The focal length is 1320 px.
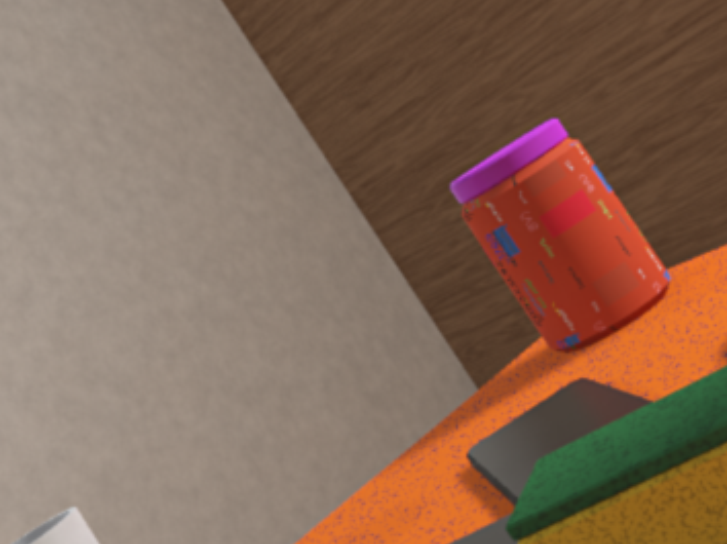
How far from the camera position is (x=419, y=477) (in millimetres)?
759

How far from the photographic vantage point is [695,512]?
419mm

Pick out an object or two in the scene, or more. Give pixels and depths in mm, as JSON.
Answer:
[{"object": "sponge", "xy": [674, 483], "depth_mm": 419}, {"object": "jar", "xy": [561, 239], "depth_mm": 801}]

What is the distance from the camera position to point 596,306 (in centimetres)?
80.4

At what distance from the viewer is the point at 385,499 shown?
758 millimetres

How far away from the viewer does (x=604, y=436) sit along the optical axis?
47.1 centimetres

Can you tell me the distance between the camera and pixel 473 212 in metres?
0.821

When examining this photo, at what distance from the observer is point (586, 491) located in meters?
0.428
